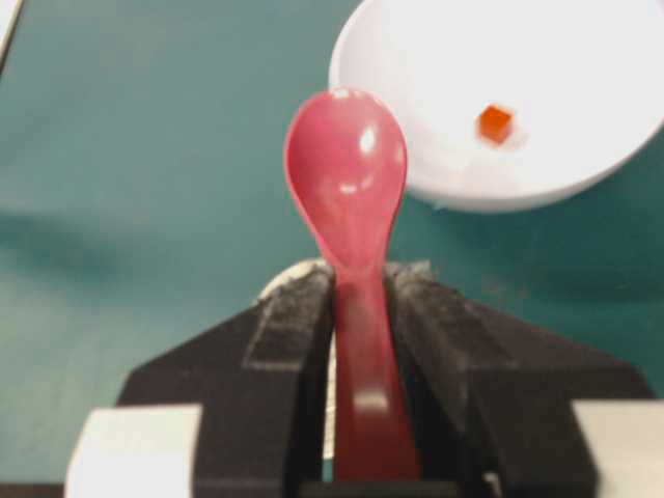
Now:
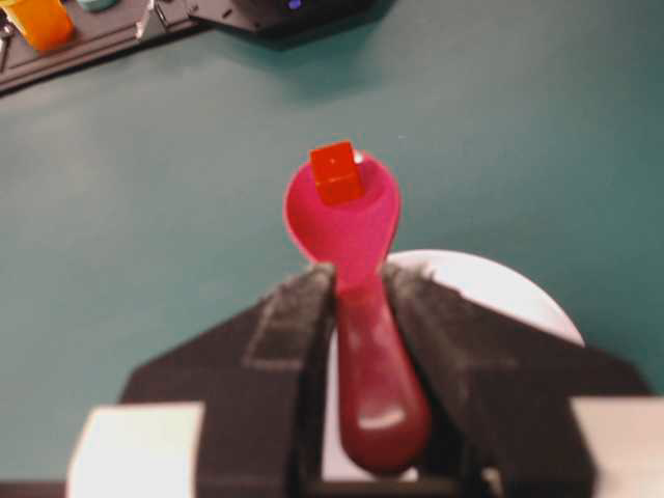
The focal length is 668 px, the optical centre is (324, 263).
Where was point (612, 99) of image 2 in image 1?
out of view
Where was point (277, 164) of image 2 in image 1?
out of view
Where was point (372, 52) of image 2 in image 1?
out of view
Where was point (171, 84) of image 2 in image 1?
out of view
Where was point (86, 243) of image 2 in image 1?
out of view
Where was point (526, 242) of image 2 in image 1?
out of view
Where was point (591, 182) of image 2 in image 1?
out of view
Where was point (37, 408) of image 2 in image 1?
[106, 85]
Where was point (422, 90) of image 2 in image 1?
out of view
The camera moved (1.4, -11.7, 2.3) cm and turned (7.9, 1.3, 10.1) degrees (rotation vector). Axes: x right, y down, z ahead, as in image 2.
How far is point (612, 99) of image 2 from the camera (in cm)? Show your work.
Match in image 1: out of view, so can't triangulate
Estimated depth ≈ 42.9 cm
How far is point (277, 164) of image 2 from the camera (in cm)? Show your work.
Match in image 1: out of view, so can't triangulate
Estimated depth ≈ 47.7 cm
